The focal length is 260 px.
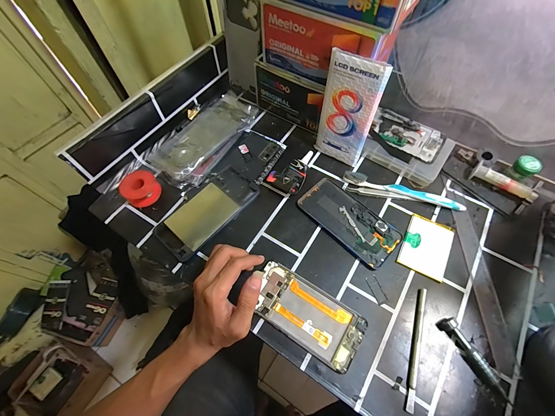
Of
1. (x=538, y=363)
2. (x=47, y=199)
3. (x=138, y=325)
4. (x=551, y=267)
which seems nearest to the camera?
(x=538, y=363)

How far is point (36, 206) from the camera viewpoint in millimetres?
875

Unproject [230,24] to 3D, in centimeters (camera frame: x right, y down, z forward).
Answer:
(-8.4, -32.8, 47.0)

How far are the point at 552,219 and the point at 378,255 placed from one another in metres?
0.275

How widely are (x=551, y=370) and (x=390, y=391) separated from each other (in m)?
0.181

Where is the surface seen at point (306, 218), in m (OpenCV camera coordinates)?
(0.045, 0.016, 0.406)

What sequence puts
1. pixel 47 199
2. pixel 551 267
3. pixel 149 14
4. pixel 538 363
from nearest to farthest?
pixel 538 363 < pixel 551 267 < pixel 149 14 < pixel 47 199

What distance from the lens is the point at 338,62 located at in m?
0.348

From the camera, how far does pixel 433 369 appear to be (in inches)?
12.24

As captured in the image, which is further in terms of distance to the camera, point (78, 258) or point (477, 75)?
point (78, 258)

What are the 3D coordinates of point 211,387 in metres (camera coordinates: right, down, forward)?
(-0.126, 0.344, 0.504)

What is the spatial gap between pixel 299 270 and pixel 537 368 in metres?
0.294

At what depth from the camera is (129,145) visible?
0.429m

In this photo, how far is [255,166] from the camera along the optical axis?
445 millimetres

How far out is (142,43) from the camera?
0.766 metres

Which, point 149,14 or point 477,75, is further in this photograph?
point 149,14

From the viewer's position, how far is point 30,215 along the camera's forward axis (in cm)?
87.2

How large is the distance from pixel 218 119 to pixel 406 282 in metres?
0.399

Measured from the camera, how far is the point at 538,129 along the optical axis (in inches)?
14.68

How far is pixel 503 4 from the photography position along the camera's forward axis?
0.308 meters

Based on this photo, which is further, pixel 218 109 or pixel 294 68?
pixel 218 109

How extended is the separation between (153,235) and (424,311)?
39.2 centimetres

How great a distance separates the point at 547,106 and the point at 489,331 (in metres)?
0.305
